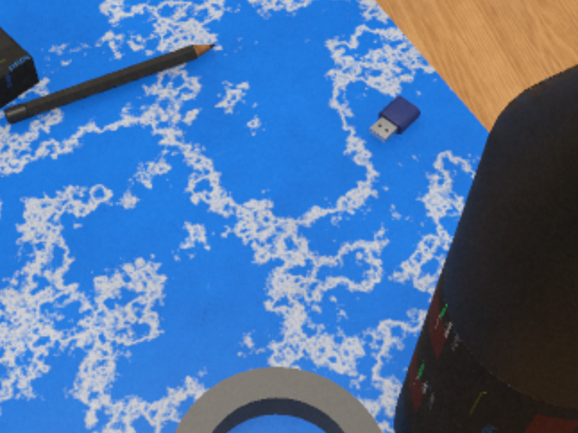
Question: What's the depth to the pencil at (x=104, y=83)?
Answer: 60.4 cm

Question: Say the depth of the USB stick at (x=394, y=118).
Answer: 59.5 cm

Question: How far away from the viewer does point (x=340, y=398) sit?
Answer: 48.8 cm

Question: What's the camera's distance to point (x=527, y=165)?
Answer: 29.1 cm

